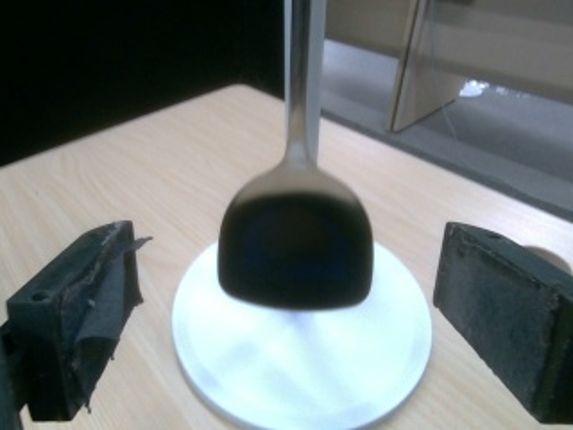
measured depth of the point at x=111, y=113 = 106 cm
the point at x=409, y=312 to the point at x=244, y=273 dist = 18 cm
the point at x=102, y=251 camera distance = 8 cm
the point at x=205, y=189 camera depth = 46 cm
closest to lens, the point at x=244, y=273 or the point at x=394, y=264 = The point at x=244, y=273
